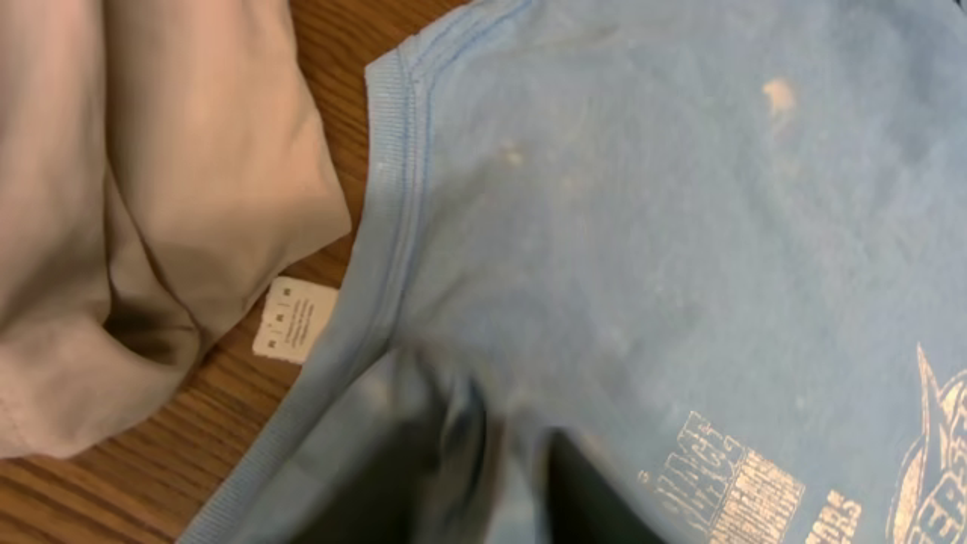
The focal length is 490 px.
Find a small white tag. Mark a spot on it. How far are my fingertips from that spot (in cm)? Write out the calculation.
Where the fingertips would meet: pixel (480, 446), depth ≈ 9.5 cm
Small white tag: pixel (299, 301), depth ≈ 16.4 cm
Ahead = object depth - fingertip depth = 16.4 - 9.5 = 6.9 cm
Right of the fingertips ≈ -6.1 cm
Down from the fingertips ≈ -2.4 cm
Distance = √(ahead² + right² + down²) = √(6.9² + (-6.1)² + (-2.4)²) = 9.5 cm
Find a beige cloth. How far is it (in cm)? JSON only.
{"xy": [169, 188], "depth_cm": 12.7}
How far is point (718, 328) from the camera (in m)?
0.17
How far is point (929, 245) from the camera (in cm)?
19.0
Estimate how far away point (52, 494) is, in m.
0.15
